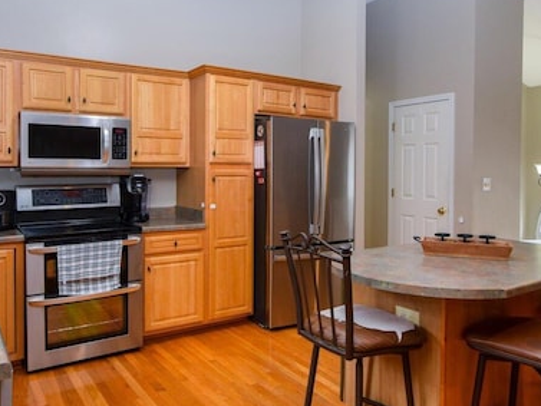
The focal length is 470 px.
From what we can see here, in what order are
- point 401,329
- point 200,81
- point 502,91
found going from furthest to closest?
1. point 502,91
2. point 200,81
3. point 401,329

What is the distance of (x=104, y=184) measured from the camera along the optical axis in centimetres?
370

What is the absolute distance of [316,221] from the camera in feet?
13.0

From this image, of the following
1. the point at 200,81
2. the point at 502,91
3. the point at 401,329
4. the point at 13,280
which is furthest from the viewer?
the point at 502,91

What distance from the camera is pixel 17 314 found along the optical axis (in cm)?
295

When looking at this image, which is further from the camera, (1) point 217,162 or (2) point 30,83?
(1) point 217,162

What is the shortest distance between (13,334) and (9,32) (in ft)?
7.12

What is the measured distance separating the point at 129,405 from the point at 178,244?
1.24 meters

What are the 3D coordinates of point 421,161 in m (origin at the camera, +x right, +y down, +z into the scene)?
(1.54, -0.44, 4.89)

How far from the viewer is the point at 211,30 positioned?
14.3 feet

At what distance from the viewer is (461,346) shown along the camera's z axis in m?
2.09

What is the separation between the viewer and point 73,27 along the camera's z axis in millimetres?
3646

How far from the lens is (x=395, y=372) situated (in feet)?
7.30

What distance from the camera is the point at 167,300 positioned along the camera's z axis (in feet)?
11.6

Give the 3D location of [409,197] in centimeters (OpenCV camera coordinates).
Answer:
(145, -7, 502)

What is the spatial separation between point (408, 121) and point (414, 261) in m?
3.11

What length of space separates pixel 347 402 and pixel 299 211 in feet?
5.25

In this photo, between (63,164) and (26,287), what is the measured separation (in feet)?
2.80

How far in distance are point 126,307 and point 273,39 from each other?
9.62 feet

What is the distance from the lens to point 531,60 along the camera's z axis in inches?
266

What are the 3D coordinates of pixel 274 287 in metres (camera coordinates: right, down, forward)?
(0.03, 0.67, 3.85)

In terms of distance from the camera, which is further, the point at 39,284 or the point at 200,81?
the point at 200,81
